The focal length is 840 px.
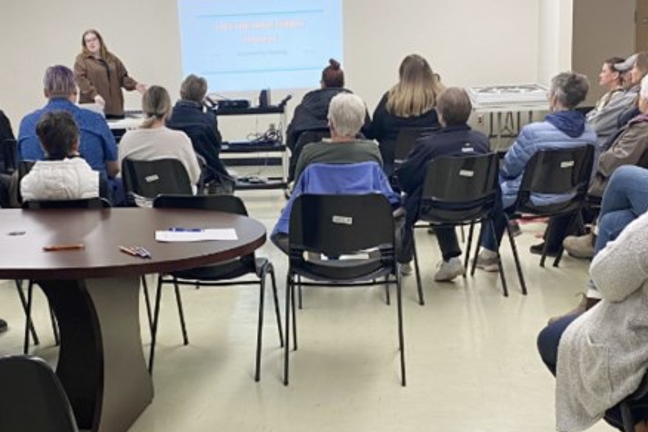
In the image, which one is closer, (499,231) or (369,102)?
(499,231)

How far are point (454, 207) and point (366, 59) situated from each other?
5.44 meters

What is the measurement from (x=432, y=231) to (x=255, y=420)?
2.12 meters

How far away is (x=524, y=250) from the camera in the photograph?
5.39 meters

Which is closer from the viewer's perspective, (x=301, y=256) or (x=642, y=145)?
(x=301, y=256)

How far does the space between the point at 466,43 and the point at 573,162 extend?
5.23 meters

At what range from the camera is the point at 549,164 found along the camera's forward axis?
4.36 m

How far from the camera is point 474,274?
4834 mm

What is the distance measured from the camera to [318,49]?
31.1 feet

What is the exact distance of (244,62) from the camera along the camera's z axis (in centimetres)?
950

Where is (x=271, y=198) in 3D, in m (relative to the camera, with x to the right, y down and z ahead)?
(-0.48, -0.15, 7.45)

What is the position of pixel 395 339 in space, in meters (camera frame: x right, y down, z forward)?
(0.32, 0.56, 3.84)

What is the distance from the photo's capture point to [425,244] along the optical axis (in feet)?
18.4

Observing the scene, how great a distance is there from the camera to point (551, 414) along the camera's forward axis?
10.0 ft

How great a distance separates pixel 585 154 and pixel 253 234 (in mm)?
2282

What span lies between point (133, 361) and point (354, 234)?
1.01m

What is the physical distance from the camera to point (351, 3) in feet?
30.7

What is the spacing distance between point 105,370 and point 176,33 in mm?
7261

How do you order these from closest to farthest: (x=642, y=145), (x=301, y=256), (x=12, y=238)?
(x=12, y=238), (x=301, y=256), (x=642, y=145)

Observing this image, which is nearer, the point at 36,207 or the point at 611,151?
the point at 36,207

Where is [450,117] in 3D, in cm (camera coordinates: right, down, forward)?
(66, -52, 448)

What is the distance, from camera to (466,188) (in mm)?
4261

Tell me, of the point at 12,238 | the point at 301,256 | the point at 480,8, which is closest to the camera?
the point at 12,238
